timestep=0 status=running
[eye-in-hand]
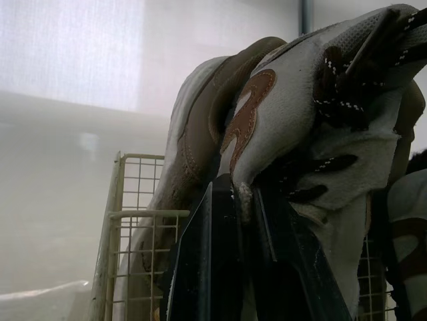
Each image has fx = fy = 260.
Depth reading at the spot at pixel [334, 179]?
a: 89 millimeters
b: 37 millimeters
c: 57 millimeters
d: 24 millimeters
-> a
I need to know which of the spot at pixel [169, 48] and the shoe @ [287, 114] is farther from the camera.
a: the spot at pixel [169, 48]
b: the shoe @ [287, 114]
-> a
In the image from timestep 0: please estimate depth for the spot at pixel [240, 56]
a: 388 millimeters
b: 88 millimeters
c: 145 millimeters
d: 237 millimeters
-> c
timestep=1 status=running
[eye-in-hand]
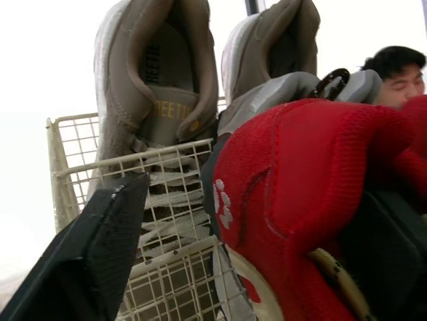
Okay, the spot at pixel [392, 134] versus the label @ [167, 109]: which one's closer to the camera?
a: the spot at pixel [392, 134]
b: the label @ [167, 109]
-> a
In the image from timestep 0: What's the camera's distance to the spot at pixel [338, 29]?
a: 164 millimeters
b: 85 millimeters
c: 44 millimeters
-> b
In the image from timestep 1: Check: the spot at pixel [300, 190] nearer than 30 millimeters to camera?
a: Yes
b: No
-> b
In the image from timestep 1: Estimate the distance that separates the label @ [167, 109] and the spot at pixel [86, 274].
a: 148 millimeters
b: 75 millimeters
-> a
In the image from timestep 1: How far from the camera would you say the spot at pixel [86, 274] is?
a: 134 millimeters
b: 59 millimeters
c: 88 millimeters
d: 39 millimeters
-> b
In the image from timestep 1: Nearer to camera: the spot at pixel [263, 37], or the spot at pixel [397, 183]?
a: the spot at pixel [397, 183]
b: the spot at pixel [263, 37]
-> a
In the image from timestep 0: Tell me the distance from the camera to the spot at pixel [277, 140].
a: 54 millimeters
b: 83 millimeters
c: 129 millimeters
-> b
